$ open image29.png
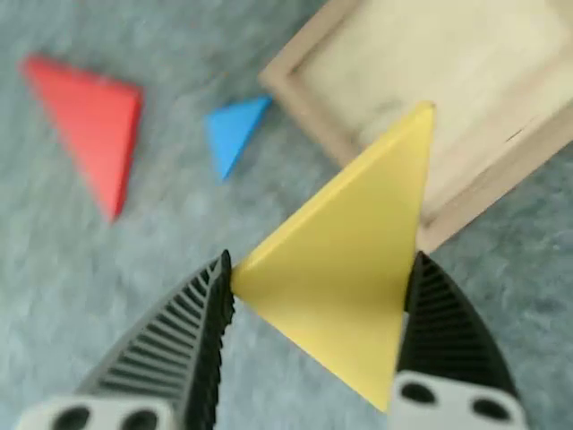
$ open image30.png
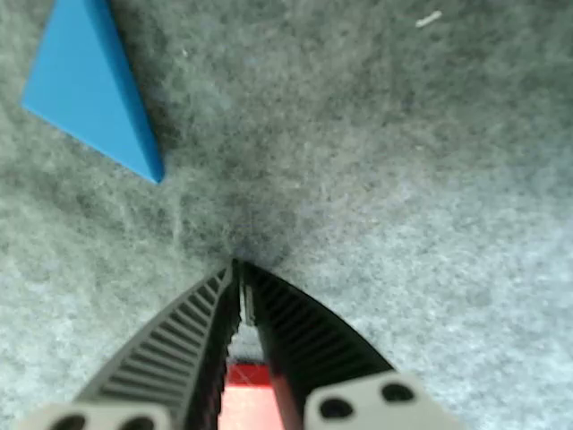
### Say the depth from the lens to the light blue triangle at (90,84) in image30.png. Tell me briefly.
Depth: 3.4 inches.

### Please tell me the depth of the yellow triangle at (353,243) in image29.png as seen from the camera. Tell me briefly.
Estimated at 4.1 inches.

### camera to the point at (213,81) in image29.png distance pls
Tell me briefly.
7.3 inches, roughly.

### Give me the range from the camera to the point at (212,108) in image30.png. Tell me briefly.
3.8 inches, roughly.

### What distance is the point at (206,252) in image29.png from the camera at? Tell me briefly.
Around 8.3 inches.

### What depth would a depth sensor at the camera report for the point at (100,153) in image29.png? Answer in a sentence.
It's roughly 8.0 inches from the lens.

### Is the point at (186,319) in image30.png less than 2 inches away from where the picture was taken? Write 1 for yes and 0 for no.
0

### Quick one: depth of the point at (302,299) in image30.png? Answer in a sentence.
The camera is 4.0 inches from the point at (302,299) in image30.png.

